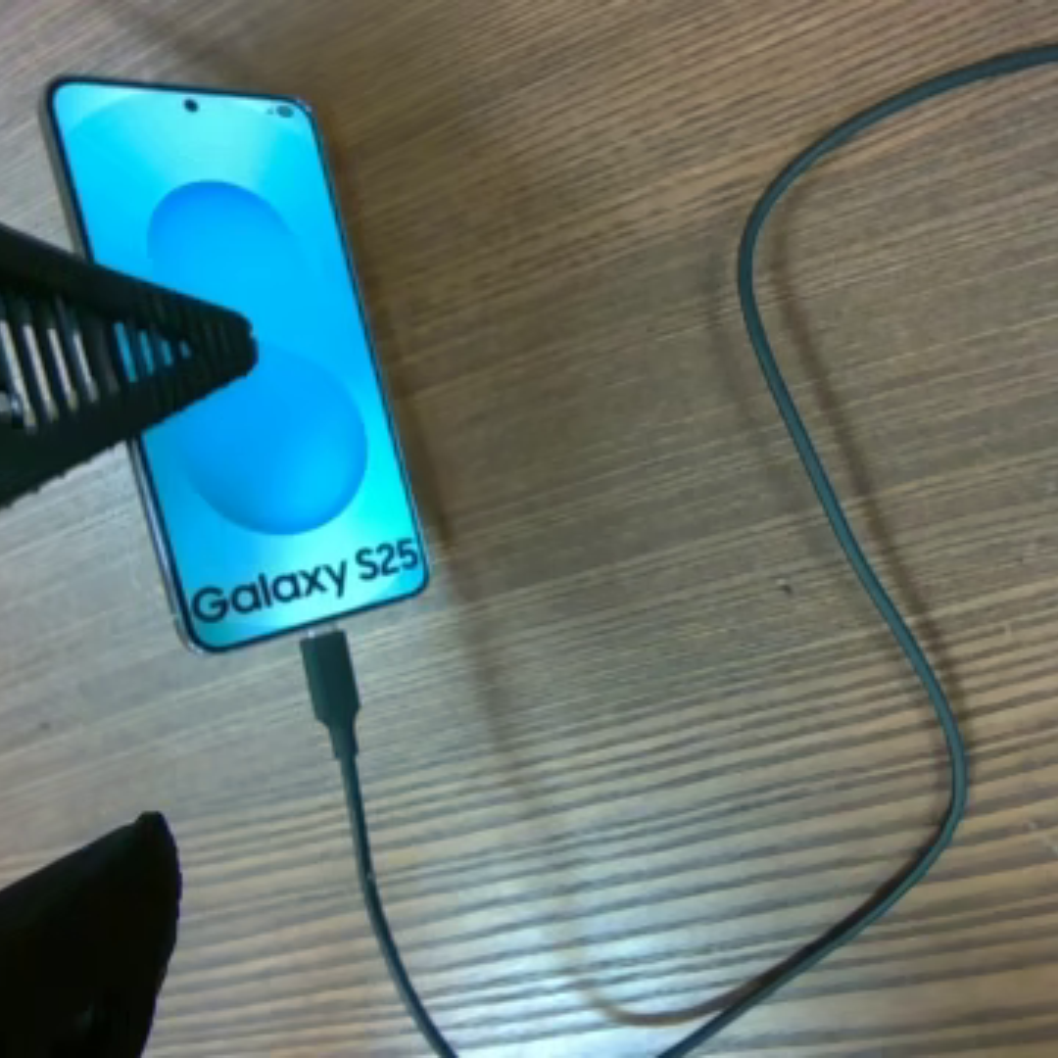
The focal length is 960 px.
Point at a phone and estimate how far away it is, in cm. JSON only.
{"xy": [192, 163], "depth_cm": 25.1}
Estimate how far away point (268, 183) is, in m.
0.263
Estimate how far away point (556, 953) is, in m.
0.299
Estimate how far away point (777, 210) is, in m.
0.253
